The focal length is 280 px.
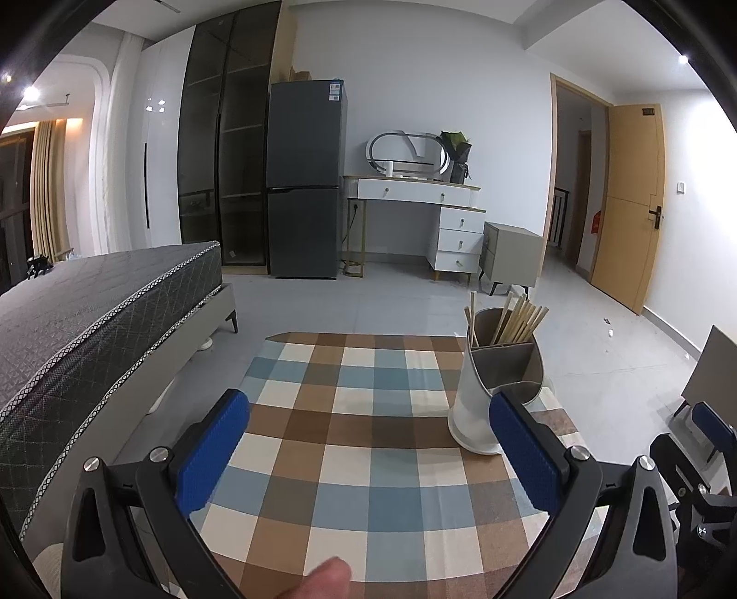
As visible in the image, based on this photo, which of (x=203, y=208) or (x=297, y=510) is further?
(x=203, y=208)

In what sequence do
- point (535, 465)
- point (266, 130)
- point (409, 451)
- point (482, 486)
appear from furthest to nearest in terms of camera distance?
point (266, 130) → point (409, 451) → point (482, 486) → point (535, 465)

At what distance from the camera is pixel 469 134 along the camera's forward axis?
6.211 feet

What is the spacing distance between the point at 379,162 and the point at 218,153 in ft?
4.094

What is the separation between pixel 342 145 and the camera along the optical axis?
170.8cm

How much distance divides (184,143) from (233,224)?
2.756ft

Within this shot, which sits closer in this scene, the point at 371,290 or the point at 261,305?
the point at 261,305

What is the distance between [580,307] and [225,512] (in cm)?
245.8

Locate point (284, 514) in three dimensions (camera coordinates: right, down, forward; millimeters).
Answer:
(-95, 231, 260)

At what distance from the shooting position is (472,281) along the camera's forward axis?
214.4 centimetres

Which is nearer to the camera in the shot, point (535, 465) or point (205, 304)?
point (535, 465)

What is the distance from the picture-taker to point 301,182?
166.8 centimetres

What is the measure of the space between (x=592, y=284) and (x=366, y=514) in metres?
3.356

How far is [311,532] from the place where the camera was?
242 millimetres

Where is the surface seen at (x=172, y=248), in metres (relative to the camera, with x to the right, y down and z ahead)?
(-0.876, -0.296, 1.034)

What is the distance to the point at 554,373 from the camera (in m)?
1.073

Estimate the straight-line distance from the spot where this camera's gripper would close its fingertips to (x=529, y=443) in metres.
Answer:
0.078

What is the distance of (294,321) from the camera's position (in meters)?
1.418

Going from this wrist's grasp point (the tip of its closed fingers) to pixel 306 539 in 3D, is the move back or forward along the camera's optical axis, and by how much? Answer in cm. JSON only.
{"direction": "forward", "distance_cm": 10.3}

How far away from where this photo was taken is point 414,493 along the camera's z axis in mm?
297

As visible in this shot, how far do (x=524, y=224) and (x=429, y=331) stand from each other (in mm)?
1657

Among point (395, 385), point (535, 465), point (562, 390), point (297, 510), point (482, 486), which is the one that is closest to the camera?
point (535, 465)

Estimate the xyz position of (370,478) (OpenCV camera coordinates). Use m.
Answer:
(0.004, 0.207, 0.319)

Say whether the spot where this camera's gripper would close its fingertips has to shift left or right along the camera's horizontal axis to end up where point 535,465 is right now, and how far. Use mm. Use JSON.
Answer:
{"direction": "right", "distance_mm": 52}

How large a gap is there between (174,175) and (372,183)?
1.589 metres

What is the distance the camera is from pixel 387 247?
95.87 inches

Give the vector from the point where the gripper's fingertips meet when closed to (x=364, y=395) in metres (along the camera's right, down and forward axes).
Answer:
(-0.004, 0.100, 0.333)
